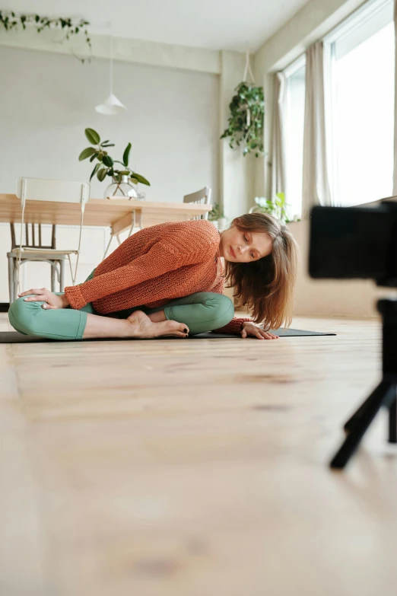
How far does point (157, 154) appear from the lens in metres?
5.41

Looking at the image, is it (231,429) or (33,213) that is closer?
(231,429)

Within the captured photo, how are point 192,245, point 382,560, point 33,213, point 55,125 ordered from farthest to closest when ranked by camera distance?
point 55,125 → point 33,213 → point 192,245 → point 382,560

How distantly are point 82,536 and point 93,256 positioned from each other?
4.51 metres

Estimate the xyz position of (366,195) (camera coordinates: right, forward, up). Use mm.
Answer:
(1288, 4008, 789)

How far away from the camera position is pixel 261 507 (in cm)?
38

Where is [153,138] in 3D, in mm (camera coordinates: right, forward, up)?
(-467, 5391, 1642)

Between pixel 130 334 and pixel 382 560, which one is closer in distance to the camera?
pixel 382 560

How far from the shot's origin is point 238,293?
70.7 inches

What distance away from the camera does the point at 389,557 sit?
305 mm

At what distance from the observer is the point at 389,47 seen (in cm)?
377

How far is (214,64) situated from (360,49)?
1.81 m

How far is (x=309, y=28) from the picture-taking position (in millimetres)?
4406

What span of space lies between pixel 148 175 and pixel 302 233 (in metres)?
1.94

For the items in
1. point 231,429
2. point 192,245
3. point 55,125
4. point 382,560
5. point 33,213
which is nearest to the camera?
point 382,560

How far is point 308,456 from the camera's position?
0.50 m

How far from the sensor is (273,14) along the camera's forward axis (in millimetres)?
4738

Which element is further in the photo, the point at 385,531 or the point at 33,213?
the point at 33,213

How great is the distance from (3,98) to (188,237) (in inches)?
164

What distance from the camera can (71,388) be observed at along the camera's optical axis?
0.85 meters

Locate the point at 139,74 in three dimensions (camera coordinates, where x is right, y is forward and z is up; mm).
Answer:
(-605, 5355, 2295)

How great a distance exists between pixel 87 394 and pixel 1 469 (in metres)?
0.33

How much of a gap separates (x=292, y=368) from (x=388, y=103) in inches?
127
